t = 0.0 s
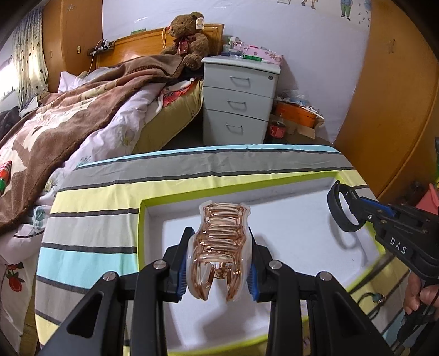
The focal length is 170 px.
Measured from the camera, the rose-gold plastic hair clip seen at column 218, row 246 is eight centimetres away.
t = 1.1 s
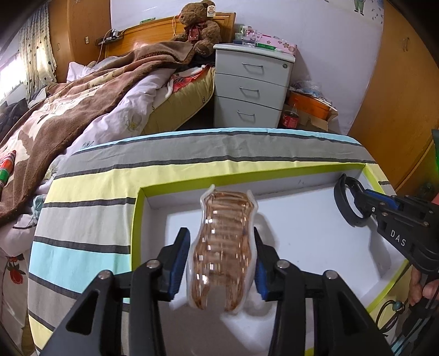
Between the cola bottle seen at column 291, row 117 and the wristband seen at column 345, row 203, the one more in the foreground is the wristband.
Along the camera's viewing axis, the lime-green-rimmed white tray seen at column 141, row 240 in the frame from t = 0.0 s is fourteen centimetres out.
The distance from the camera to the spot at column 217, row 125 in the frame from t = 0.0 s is ninety-nine centimetres.
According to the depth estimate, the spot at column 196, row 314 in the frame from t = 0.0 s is eleven centimetres from the camera.
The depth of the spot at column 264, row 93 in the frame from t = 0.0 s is seventy-eight centimetres.
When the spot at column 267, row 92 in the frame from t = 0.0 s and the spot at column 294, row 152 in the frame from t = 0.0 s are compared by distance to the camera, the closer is the spot at column 294, row 152 in the frame from t = 0.0 s.
